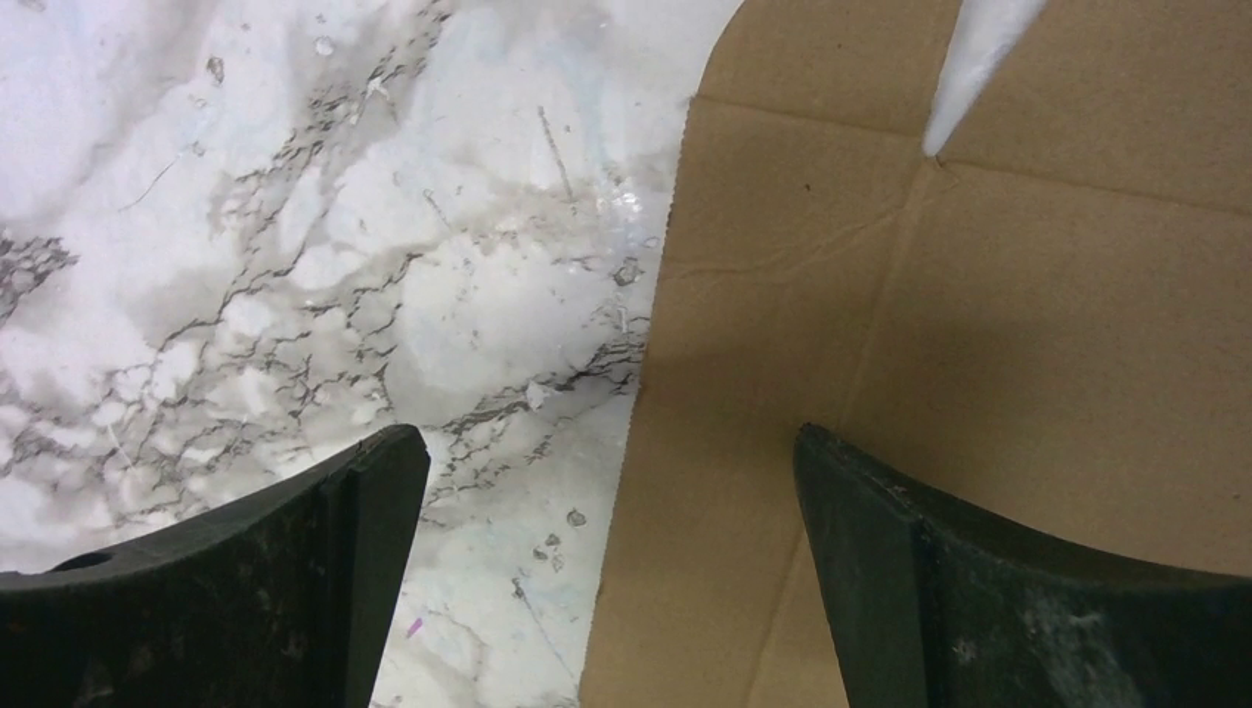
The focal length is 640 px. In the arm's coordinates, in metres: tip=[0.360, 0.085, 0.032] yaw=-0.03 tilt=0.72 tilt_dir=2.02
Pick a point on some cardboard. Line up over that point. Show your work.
Cardboard: pixel (979, 309)
Spot straight below the gripper: (637, 414)
Error right in the picture: about 0.076 m
Error up in the picture: about 0.031 m
Picture right, in the arm's axes = (cos(yaw), sin(yaw)) = (cos(-0.03), sin(-0.03)) = (1.000, -0.030)
Picture up, in the arm's axes = (-sin(yaw), cos(yaw)) = (0.030, 1.000)
Move = error right * picture right + error up * picture up = 0.076 * (1.000, -0.030) + 0.031 * (0.030, 1.000) = (0.077, 0.029) m
New position = tip + move = (0.360, 0.085) + (0.077, 0.029) = (0.437, 0.114) m
Distance to move = sqrt(0.077^2 + 0.029^2) = 0.082 m
Lined up before the move (within 0.02 m)? 0.082 >= 0.02, so no
